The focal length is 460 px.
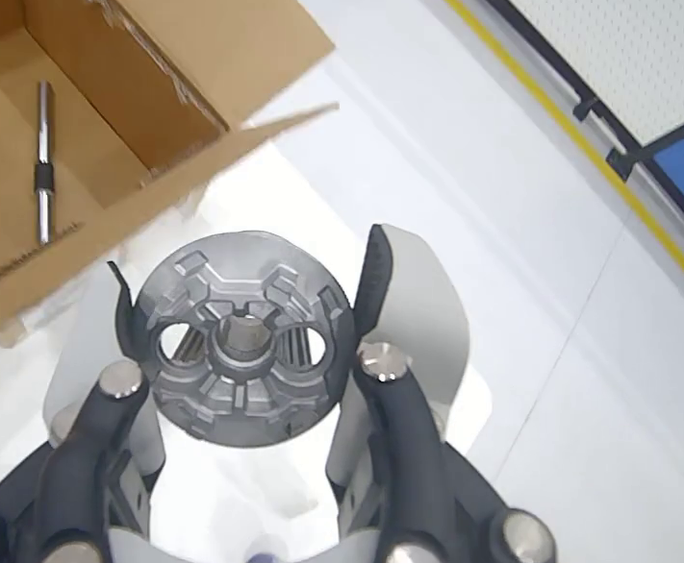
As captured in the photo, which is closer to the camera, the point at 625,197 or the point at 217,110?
the point at 217,110

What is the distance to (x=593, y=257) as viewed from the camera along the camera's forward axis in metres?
1.918

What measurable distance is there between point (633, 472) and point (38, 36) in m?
1.962

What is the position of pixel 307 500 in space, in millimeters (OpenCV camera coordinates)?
(-36, 214, 473)

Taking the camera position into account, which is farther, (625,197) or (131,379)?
(625,197)

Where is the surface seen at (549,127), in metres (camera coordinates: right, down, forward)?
(0.892, -0.653, 2.083)

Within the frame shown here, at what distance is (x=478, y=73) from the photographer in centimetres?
195.9

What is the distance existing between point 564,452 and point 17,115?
5.388 ft

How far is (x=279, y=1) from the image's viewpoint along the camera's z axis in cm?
38.1

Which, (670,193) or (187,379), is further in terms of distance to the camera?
(670,193)

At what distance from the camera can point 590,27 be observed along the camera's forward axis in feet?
6.616

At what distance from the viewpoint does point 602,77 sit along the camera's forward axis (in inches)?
83.88

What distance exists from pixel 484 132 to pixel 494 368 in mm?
908

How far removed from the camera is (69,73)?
459mm

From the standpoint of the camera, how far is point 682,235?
2302 mm

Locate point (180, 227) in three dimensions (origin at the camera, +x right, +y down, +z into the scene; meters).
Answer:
(-0.175, -0.053, 0.485)

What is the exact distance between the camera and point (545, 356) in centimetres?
162.5

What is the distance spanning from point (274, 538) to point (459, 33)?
2.100 metres

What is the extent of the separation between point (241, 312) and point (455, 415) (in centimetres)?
52.7

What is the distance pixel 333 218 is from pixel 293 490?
30.3 cm

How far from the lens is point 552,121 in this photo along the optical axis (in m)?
2.113

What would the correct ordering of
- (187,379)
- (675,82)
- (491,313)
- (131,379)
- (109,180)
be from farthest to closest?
(675,82) > (491,313) > (109,180) > (187,379) > (131,379)

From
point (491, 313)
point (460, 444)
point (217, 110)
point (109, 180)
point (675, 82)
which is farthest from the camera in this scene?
point (675, 82)
